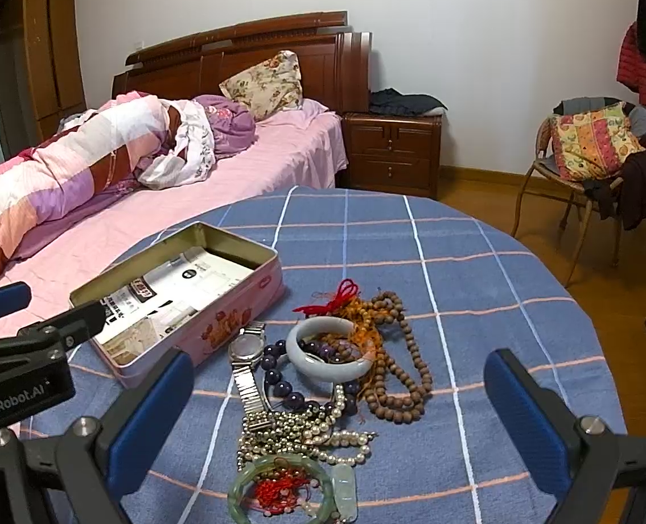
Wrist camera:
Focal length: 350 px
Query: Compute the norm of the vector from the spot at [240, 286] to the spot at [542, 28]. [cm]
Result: About 224.6 centimetres, straight-line.
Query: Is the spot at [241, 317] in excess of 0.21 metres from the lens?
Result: yep
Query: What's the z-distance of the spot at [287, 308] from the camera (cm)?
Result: That's 35.3 centimetres.
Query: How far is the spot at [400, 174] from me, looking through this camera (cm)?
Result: About 183.4 centimetres from the camera.
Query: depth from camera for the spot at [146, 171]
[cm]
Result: The spot at [146, 171] sits about 107.1 centimetres away.
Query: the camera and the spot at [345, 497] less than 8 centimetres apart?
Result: nope
